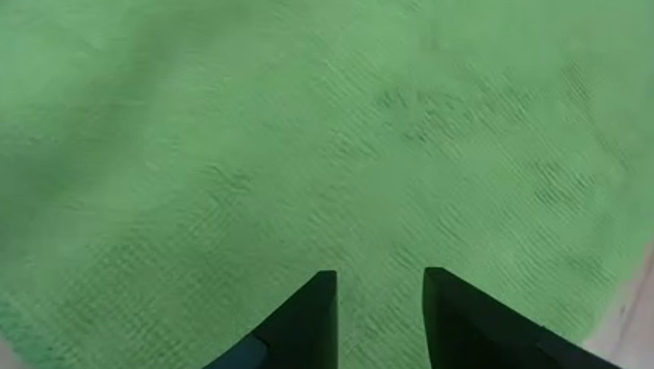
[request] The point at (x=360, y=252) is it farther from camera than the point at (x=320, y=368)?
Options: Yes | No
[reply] Yes
